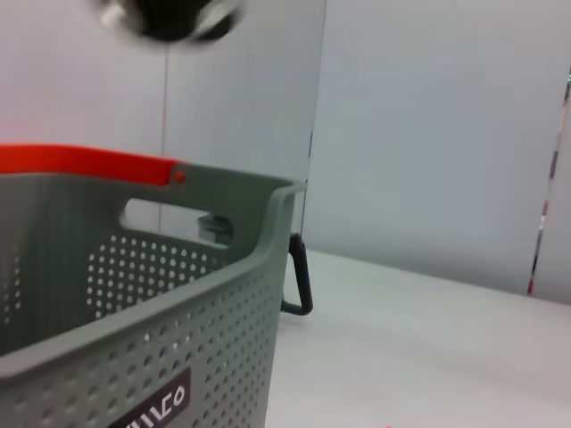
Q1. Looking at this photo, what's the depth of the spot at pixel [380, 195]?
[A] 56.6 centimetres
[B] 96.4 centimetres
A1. B

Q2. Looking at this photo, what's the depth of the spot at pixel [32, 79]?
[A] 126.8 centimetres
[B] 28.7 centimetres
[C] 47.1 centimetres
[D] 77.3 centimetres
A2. C

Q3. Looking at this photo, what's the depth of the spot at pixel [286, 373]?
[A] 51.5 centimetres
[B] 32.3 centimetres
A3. A

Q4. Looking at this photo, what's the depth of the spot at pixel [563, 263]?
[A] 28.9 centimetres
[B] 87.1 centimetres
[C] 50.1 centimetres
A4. B

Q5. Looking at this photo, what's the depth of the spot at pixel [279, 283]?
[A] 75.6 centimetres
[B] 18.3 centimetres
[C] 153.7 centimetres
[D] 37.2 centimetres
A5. D

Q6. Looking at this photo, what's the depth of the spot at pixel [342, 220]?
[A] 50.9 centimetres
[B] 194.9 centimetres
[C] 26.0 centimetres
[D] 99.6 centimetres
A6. D

